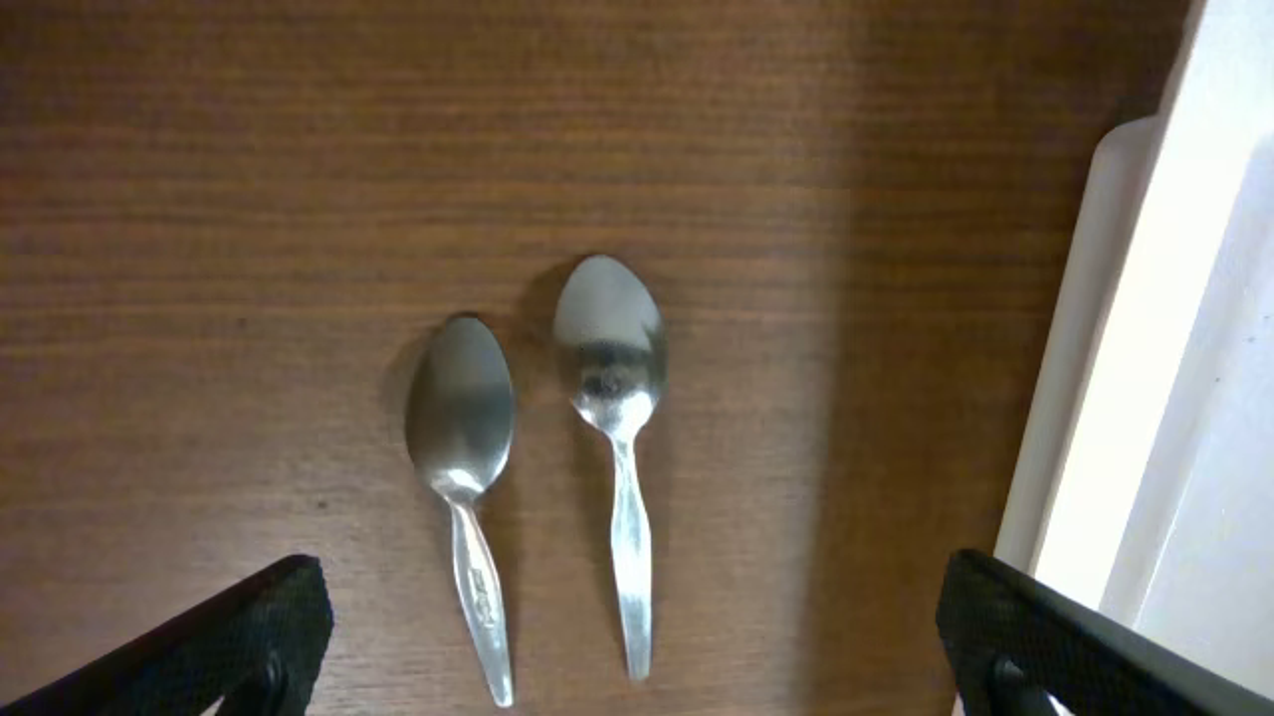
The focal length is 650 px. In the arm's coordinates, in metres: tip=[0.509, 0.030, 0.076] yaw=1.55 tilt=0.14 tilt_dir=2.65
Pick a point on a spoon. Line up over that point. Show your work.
Spoon: pixel (608, 325)
Spot straight below the gripper: (617, 396)
Error right in the picture ≈ -0.001 m
Error up in the picture ≈ 0.018 m
Picture right, in the arm's axes = (cos(yaw), sin(yaw)) = (cos(1.55), sin(1.55)) = (0.021, 1.000)
Picture up, in the arm's axes = (-sin(yaw), cos(yaw)) = (-1.000, 0.021)
Move = error right · picture right + error up · picture up = -0.001 · (0.021, 1.000) + 0.018 · (-1.000, 0.021) = (-0.018, -0.001) m
Goal = tip + move = (0.509, 0.030) + (-0.018, -0.001) = (0.491, 0.029) m
Length of the move = √((-0.018)² + (-0.001)²) = 0.018 m
Lined up already (within 0.02 m)? 0.018 < 0.02, so yes
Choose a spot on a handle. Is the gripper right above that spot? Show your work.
Handle: pixel (470, 555)
Spot straight below the gripper: (617, 396)
Error right in the picture ≈ -0.041 m
Error up in the picture ≈ -0.048 m
Picture right, in the arm's axes = (cos(yaw), sin(yaw)) = (cos(1.55), sin(1.55)) = (0.021, 1.000)
Picture up, in the arm's axes = (-sin(yaw), cos(yaw)) = (-1.000, 0.021)
Move = error right · picture right + error up · picture up = -0.041 · (0.021, 1.000) + (-0.048) · (-1.000, 0.021) = (0.047, -0.042) m
Goal = tip + move = (0.509, 0.030) + (0.047, -0.042) = (0.556, -0.012) m
Length of the move = √(0.047² + (-0.042)²) = 0.063 m
Lined up (within 0.02 m)? 0.063 ≥ 0.02, so no
